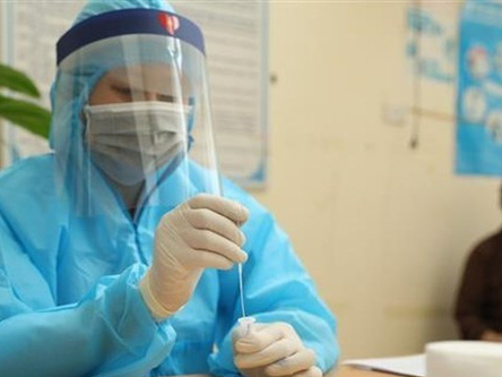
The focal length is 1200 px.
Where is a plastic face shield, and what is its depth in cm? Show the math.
Position in the image: (132, 113)
Edge pixels: (132, 208), (135, 9)
Size in the image = √((135 − 132)² + (208 − 9)²) = 199 px
Physical size ≈ 29.4 cm
Depth = focal length × physical size ÷ size in the image = 1200 × 29.4 ÷ 199 = 177.3 cm
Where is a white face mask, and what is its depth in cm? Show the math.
Position in the image: (135, 137)
Edge pixels: (88, 146), (185, 128)
Size in the image = √((185 − 88)² + (146 − 128)²) = 99 px
Physical size ≈ 14.5 cm
Depth = focal length × physical size ÷ size in the image = 1200 × 14.5 ÷ 99 = 175.8 cm
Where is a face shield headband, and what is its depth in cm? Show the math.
Position in the image: (129, 27)
Edge pixels: (60, 37), (195, 24)
Size in the image = √((195 − 60)² + (37 − 24)²) = 136 px
Physical size ≈ 20.0 cm
Depth = focal length × physical size ÷ size in the image = 1200 × 20.0 ÷ 136 = 176.5 cm
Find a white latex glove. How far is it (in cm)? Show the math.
Position in the image: (191, 250)
Edge pixels: (147, 306), (231, 200)
Size in the image = √((231 − 147)² + (306 − 200)²) = 135 px
Physical size ≈ 18.2 cm
Depth = focal length × physical size ÷ size in the image = 1200 × 18.2 ÷ 135 = 161.8 cm
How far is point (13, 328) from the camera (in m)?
1.65
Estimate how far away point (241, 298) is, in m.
1.92
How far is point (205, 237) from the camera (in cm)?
161.1
